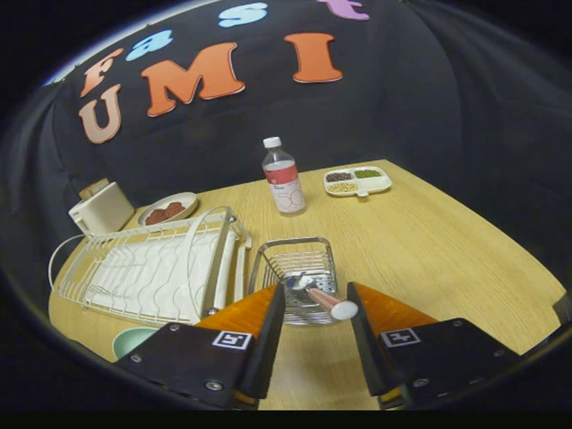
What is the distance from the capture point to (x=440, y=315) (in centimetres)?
17.8

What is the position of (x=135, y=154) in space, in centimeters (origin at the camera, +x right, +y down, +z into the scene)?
(-53.2, -23.2, 62.1)

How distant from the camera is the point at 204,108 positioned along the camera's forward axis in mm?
562

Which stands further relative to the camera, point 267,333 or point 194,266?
point 194,266

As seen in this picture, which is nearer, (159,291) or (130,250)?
(159,291)

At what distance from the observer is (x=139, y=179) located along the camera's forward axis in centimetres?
66.9

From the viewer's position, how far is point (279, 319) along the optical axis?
0.113 meters

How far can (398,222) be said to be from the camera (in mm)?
342

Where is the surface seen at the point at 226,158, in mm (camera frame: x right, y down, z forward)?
(-188, -198, 654)

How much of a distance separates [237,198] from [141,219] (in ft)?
0.969

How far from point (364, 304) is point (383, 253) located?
0.686 ft

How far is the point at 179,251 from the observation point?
38.4 cm

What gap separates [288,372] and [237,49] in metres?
0.791

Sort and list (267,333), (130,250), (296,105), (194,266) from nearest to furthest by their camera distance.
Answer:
(267,333) → (194,266) → (130,250) → (296,105)

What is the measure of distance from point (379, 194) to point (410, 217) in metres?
0.115

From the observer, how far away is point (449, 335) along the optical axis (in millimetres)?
57

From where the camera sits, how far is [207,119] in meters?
0.583

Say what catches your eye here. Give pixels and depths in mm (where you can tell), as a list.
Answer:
- white dish rack (152, 270): 347 mm
- white box (102, 208)
- spoon (326, 300)
- pale green plate (130, 340)
- wire basket (292, 245)
- clear bottle (283, 177)
